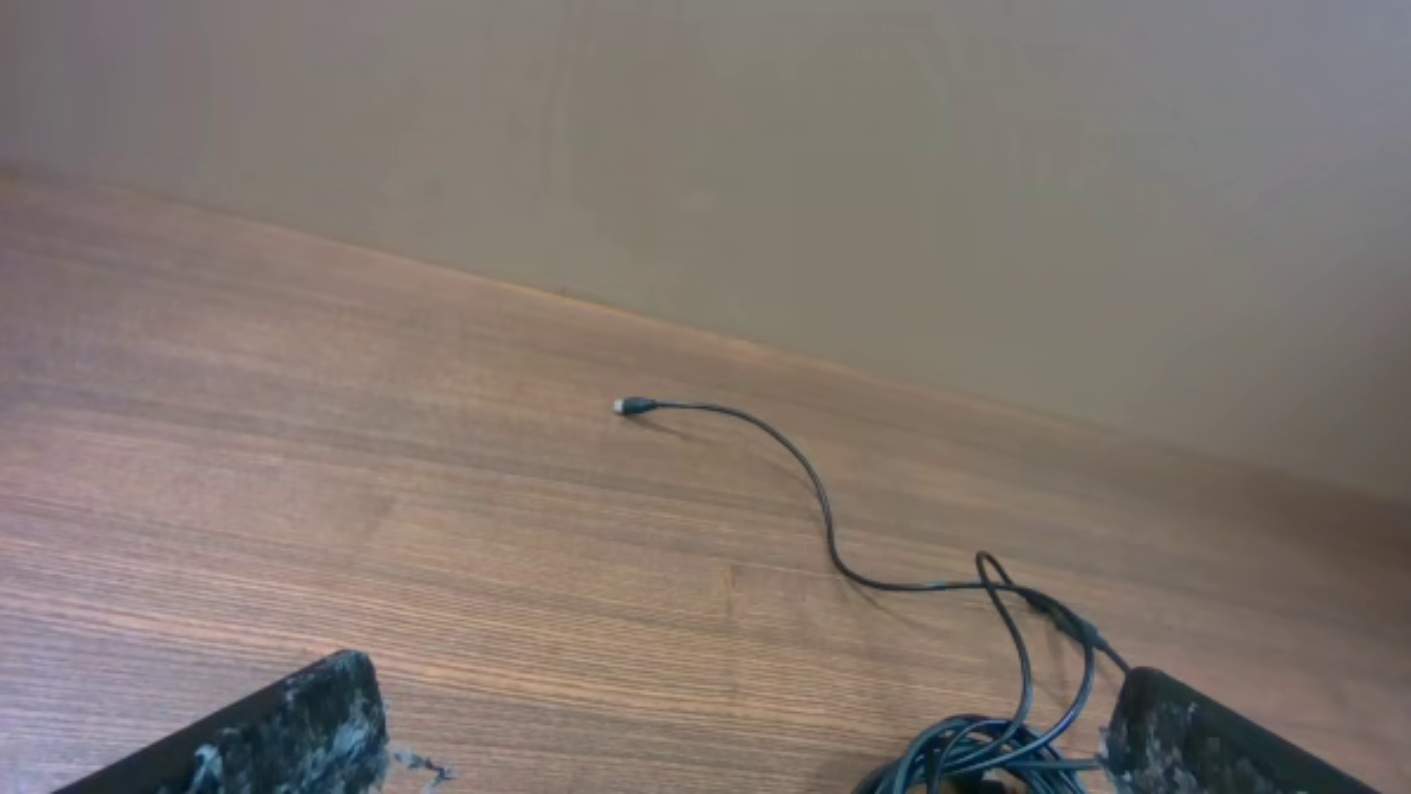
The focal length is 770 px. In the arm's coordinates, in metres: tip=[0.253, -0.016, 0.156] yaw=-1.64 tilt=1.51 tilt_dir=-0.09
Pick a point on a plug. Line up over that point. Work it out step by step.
Plug: pixel (629, 409)
Spot straight below the gripper: below the picture
Error right in the picture: about -0.033 m
Error up in the picture: about 0.359 m
Picture right, in the arm's axes = (cos(yaw), sin(yaw)) = (cos(-1.64), sin(-1.64)) = (-0.069, -0.998)
Picture up, in the arm's axes = (-sin(yaw), cos(yaw)) = (0.998, -0.069)
Move = error right * picture right + error up * picture up = -0.033 * (-0.069, -0.998) + 0.359 * (0.998, -0.069) = (0.361, 0.008) m
Target = tip + move = (0.253, -0.016) + (0.361, 0.008) = (0.614, -0.008) m
Length of the move = sqrt(0.361^2 + 0.008^2) = 0.361 m
Lined up to begin with (within 0.02 m)? 0.361 >= 0.02, so no
